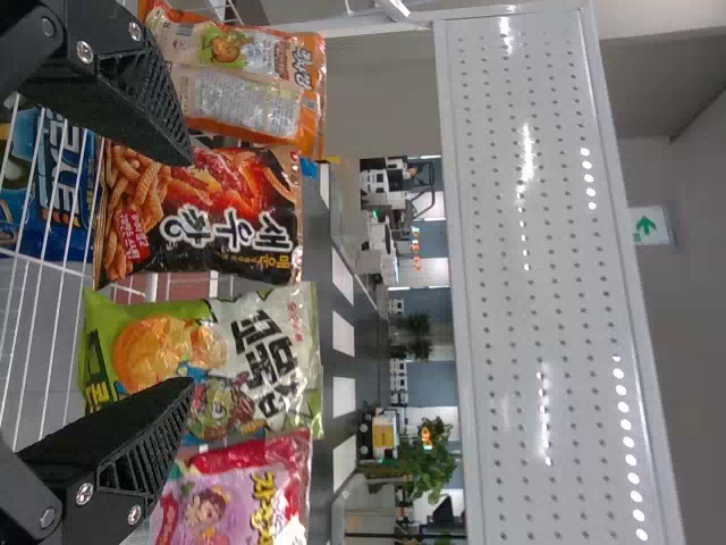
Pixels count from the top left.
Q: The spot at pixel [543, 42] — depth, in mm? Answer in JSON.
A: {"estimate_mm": 524}
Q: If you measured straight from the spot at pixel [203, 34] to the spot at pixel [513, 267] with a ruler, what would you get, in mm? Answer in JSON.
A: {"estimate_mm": 422}
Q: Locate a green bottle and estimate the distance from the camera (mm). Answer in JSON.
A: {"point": null, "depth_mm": null}
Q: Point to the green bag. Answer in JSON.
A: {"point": [204, 353]}
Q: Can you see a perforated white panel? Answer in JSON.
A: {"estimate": true}
